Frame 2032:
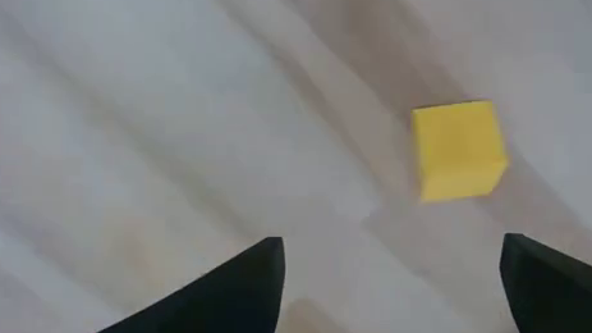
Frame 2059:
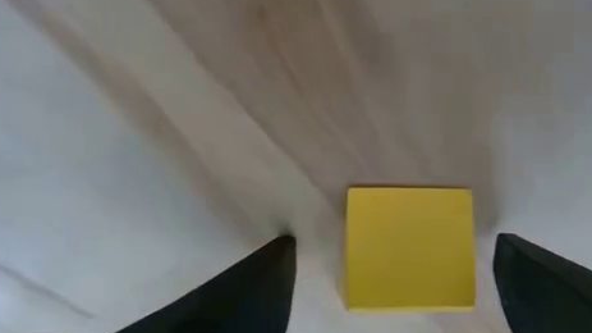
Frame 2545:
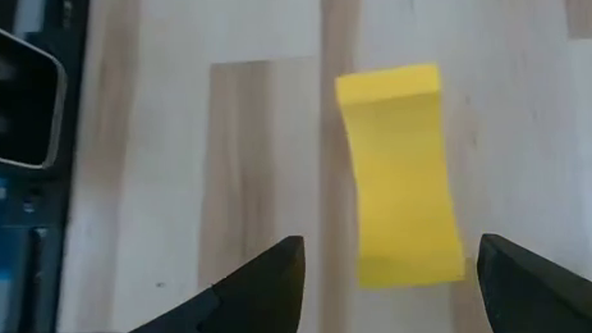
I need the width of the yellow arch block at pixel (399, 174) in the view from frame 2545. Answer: Around 2.8 centimetres, I'd say.
